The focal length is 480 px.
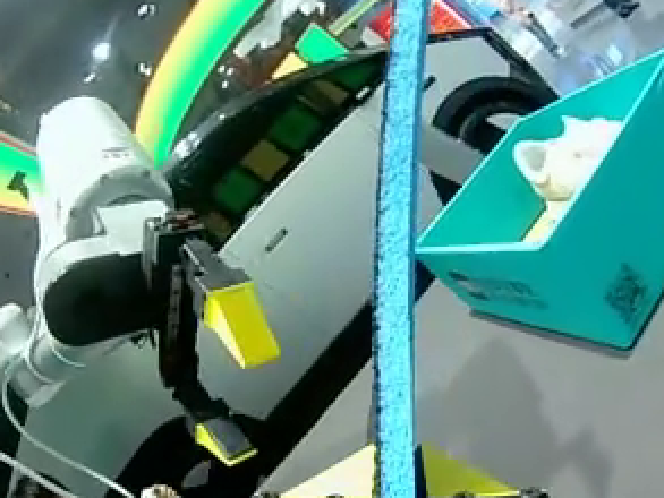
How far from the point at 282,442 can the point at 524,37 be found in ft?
18.329

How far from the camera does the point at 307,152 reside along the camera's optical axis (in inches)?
106.01

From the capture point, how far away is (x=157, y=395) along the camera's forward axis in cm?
246.1

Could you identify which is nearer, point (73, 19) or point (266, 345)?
point (266, 345)

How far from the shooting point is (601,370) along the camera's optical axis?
15.04 inches

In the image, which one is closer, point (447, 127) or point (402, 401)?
point (402, 401)

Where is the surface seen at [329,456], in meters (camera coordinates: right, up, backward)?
(-0.011, -0.355, -0.776)

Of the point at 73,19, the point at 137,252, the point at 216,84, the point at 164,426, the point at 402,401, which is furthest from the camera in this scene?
the point at 216,84

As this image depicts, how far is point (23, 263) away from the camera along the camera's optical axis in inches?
228.55

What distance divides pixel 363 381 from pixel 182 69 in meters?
6.203

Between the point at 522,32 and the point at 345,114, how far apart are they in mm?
4225

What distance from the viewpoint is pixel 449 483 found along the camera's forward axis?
0.087m

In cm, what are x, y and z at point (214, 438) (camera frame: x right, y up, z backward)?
(-7.6, -11.5, -27.6)

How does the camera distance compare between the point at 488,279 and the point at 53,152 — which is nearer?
the point at 53,152

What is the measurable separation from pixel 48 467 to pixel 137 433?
0.678m

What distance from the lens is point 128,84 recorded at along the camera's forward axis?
6.010 meters

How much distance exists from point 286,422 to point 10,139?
5426mm

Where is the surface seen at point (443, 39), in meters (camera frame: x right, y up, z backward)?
(0.655, 1.320, -2.748)

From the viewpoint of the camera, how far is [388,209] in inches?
3.66

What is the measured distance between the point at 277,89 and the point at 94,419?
2145 millimetres

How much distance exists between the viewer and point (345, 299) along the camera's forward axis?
2.681 metres

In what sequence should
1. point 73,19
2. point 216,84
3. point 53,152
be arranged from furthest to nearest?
1. point 216,84
2. point 73,19
3. point 53,152

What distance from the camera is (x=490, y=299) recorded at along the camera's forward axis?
1.916ft
